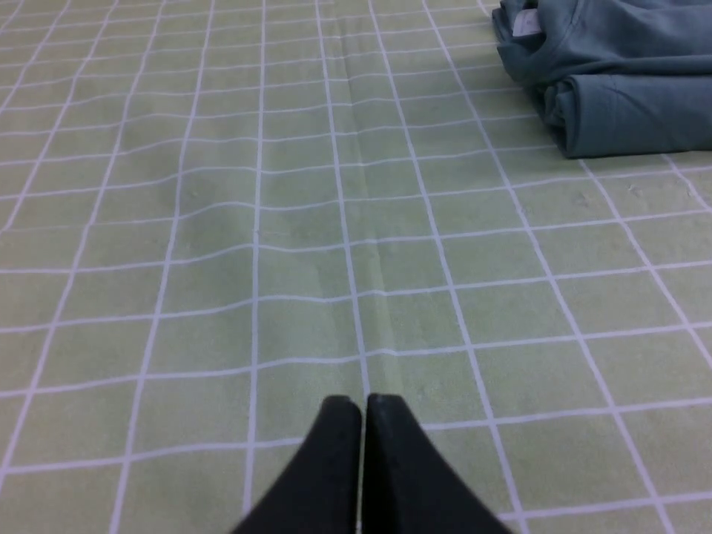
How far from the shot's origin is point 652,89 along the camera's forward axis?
379 mm

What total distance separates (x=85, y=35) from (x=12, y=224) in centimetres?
27.6

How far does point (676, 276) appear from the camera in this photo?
31.8 cm

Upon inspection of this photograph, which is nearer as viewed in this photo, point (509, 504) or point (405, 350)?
point (509, 504)

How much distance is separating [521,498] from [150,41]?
1.607ft

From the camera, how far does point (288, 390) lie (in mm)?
277

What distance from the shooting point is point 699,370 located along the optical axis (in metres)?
0.275

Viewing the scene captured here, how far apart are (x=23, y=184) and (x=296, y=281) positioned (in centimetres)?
20.1

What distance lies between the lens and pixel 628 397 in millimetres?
267

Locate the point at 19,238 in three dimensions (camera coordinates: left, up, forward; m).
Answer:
(0.184, 0.016, 0.366)

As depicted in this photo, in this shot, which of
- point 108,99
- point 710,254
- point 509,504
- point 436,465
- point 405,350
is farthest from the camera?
point 108,99

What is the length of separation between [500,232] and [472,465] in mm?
141

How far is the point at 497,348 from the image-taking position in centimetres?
29.0

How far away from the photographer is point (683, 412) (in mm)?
260

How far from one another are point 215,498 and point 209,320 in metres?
0.093

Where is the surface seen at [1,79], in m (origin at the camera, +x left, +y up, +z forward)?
(0.278, 0.147, 0.527)

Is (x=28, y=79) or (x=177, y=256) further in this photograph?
(x=28, y=79)

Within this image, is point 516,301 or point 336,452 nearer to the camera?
point 336,452

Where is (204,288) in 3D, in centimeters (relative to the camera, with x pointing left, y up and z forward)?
(7.5, -1.0, 32.8)

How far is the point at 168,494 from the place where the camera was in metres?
0.244

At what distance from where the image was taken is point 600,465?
244 millimetres

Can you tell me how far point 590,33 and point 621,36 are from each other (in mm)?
18

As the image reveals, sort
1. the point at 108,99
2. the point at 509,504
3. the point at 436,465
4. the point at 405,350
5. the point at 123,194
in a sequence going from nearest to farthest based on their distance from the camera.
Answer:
the point at 436,465
the point at 509,504
the point at 405,350
the point at 123,194
the point at 108,99
